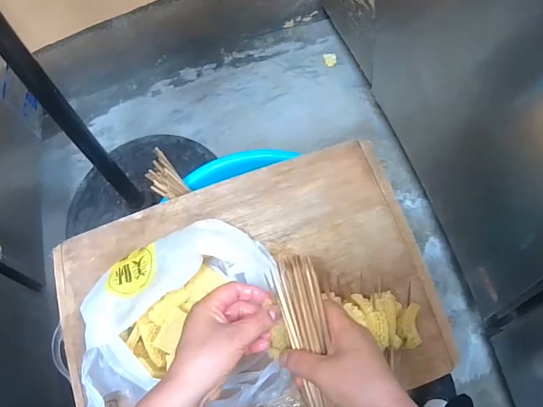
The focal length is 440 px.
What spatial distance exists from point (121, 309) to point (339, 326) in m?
0.257

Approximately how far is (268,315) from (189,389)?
104mm

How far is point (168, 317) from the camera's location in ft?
1.629

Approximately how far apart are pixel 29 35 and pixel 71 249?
625mm

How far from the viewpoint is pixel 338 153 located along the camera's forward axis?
2.009 feet

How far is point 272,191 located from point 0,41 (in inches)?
17.27

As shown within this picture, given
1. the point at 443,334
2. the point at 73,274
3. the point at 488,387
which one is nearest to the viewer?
the point at 443,334

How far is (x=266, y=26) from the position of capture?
1.193 meters

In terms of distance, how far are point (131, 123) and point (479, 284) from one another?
3.164 feet

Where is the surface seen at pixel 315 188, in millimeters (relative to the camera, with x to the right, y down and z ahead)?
(58, -20, 590)

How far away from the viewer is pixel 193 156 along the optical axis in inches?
41.16

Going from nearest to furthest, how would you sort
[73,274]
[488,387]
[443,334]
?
[443,334], [73,274], [488,387]

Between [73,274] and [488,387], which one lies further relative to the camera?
[488,387]

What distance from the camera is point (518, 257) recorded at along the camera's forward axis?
20.80 inches

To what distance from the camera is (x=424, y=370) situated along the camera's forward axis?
0.475m

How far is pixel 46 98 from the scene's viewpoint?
618 millimetres

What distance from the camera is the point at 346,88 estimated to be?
1139mm

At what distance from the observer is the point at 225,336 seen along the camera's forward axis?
1.207 feet

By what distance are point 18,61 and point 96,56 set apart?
0.609 meters

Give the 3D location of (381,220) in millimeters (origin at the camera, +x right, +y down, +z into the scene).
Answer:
(140, 21, 554)

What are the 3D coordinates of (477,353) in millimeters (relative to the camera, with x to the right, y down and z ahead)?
(425, 306, 803)
